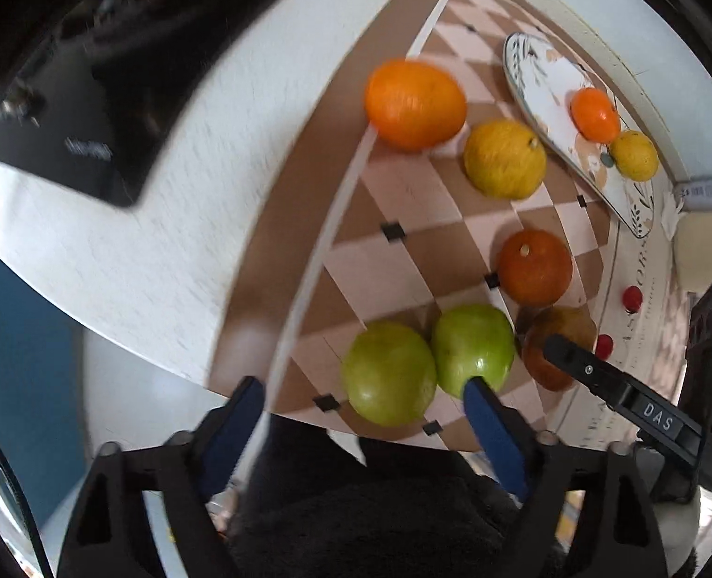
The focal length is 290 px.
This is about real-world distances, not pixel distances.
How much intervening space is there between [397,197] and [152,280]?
0.575 ft

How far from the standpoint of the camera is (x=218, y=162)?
161 millimetres

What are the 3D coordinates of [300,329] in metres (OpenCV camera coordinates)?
(-0.035, 0.026, 0.178)

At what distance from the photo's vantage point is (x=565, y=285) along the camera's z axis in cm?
15.1

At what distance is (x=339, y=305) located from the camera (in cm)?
18.1

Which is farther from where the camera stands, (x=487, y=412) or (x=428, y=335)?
(x=428, y=335)

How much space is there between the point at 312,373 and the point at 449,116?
18.3 cm

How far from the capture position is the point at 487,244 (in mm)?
197

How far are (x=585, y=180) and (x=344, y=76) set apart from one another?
0.794 ft

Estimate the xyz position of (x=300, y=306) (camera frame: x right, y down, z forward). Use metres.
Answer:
(-0.035, 0.011, 0.177)

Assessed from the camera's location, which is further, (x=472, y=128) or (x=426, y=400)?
(x=472, y=128)

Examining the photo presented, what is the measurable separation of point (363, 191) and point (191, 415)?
1.14 meters

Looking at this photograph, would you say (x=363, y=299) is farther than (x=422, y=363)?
Yes

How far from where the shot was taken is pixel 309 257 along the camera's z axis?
0.18 metres

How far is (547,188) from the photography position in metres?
0.21

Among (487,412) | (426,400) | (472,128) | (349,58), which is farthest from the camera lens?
(472,128)

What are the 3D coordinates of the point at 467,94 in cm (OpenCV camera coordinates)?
(9.1, -16.4, 18.6)

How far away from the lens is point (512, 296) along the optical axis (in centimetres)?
17.1

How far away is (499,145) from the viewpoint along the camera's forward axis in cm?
14.1

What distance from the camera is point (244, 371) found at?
0.568 ft

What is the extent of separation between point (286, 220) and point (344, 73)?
0.401 ft

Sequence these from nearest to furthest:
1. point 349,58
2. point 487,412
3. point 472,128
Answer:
point 487,412, point 349,58, point 472,128

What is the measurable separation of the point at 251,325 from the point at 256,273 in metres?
0.03
